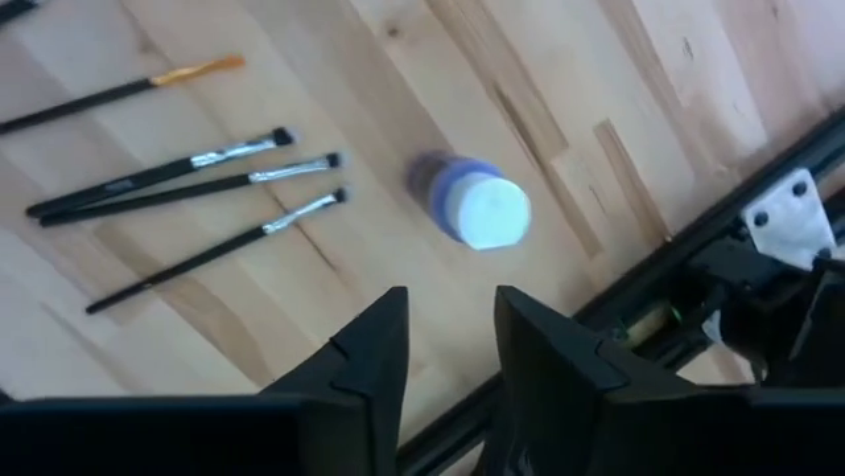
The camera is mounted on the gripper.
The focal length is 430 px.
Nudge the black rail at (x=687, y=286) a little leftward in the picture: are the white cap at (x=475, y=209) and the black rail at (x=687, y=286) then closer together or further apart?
Closer together
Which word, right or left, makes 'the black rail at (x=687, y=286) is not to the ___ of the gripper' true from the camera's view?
Left
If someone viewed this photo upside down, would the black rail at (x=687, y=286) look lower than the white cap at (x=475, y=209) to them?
No
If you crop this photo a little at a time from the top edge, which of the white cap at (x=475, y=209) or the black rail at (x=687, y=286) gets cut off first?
The white cap
